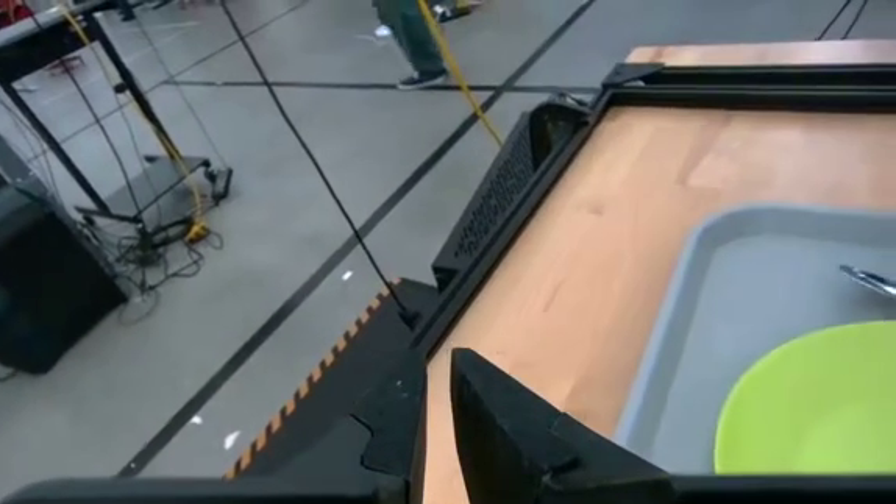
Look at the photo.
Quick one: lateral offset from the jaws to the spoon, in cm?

33.4 cm right

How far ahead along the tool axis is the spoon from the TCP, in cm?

25.2 cm

